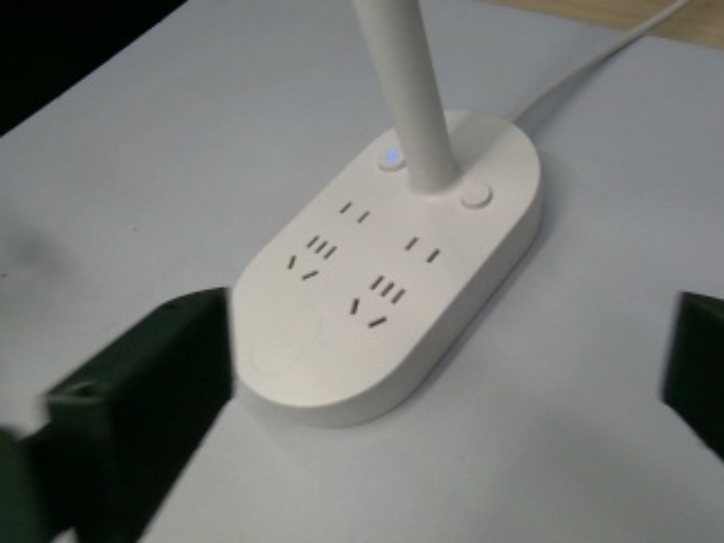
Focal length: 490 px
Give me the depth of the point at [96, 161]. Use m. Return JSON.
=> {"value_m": 0.405}
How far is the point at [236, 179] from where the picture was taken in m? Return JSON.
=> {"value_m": 0.337}
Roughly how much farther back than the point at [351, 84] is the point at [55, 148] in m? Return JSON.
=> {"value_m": 0.084}
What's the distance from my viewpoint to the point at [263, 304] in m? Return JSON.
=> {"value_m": 0.230}
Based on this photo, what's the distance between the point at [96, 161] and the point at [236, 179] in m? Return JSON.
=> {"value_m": 0.146}
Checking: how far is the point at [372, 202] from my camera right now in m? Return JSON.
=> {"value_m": 0.243}
